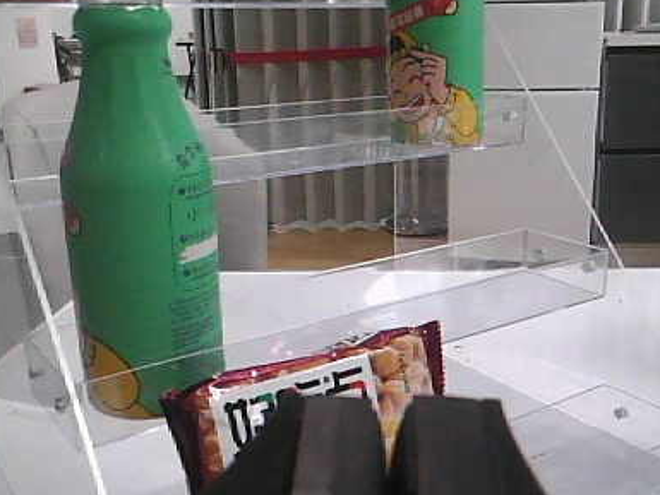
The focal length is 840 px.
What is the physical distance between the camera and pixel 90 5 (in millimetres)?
352

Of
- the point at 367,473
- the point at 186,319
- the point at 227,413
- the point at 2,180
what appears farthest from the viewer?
the point at 2,180

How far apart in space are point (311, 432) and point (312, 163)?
400 millimetres

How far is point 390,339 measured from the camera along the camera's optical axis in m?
0.406

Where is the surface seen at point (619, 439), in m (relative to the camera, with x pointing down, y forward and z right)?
(0.129, 0.553, 0.195)

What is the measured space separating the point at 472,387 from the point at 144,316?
0.336m

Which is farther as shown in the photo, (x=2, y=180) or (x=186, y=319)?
(x=2, y=180)

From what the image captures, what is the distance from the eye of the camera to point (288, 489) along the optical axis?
0.295ft

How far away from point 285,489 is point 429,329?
1.108 feet

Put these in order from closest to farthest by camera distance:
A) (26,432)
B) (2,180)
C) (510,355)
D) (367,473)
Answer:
1. (367,473)
2. (2,180)
3. (26,432)
4. (510,355)

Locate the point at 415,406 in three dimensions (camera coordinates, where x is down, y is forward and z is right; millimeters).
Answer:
(21, 107, 11)

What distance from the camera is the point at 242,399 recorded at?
360 millimetres

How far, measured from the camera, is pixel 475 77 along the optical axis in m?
0.542

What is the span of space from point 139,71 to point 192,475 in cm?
17.1

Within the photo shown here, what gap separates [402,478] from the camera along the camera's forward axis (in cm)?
9.5

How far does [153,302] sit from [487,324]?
8.08 inches

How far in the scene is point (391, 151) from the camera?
20.75 inches

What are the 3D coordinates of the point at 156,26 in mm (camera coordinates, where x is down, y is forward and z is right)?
(-92, 360, -72)

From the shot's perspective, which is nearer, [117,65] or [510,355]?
[117,65]

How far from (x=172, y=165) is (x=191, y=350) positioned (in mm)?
85

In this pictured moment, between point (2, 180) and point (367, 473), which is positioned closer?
point (367, 473)

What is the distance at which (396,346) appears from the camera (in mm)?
404

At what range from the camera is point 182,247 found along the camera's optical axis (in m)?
0.377
